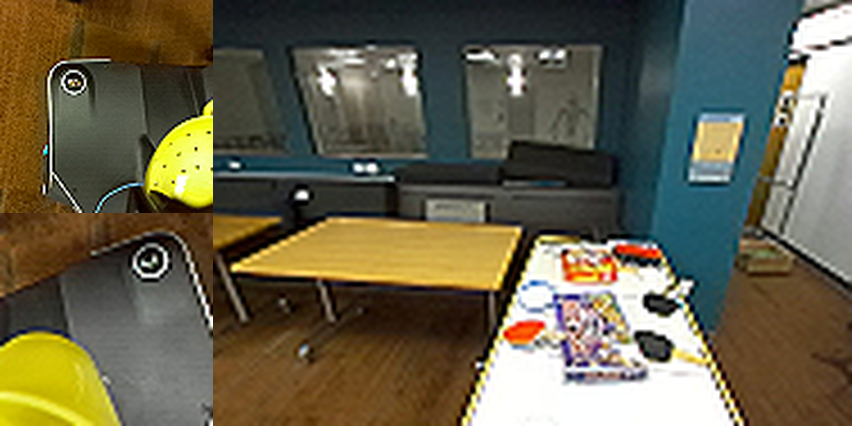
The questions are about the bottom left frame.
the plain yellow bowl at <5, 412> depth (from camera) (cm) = 16.2
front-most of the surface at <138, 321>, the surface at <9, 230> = surface at <138, 321>
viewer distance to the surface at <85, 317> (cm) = 57.8
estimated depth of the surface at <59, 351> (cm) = 17.4
